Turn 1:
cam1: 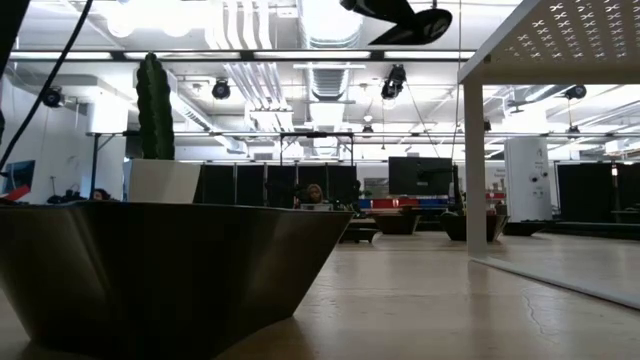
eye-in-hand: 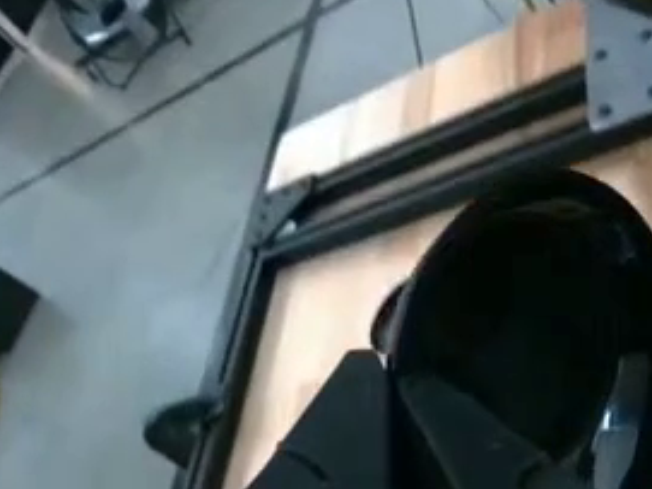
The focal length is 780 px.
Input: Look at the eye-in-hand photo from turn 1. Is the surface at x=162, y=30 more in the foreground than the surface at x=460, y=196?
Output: nope
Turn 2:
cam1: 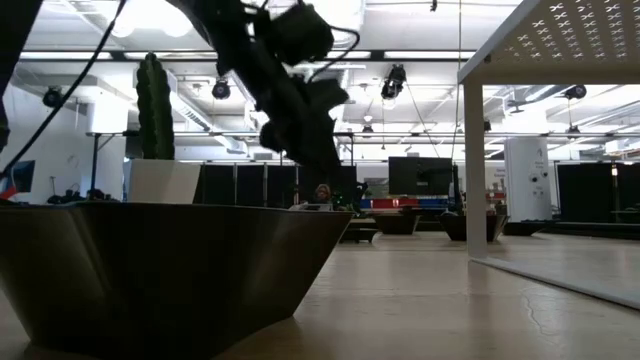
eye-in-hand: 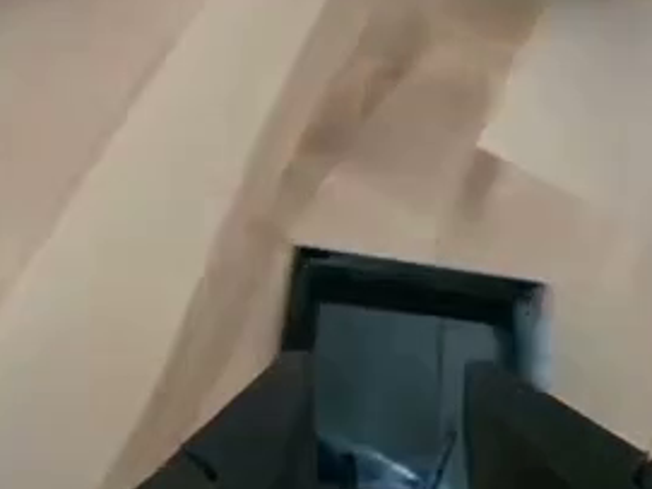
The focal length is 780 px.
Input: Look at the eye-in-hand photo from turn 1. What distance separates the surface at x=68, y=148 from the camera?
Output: approx. 14 ft
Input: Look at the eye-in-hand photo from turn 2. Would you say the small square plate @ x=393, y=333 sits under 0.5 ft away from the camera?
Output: nope
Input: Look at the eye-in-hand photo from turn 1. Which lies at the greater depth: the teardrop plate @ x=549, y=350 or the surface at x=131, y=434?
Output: the surface at x=131, y=434
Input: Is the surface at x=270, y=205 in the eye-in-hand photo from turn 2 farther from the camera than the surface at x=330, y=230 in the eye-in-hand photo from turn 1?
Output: nope
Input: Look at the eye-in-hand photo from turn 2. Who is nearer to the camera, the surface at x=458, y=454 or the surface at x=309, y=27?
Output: the surface at x=458, y=454
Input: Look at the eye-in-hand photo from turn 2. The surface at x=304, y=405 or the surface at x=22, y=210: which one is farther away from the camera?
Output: the surface at x=22, y=210
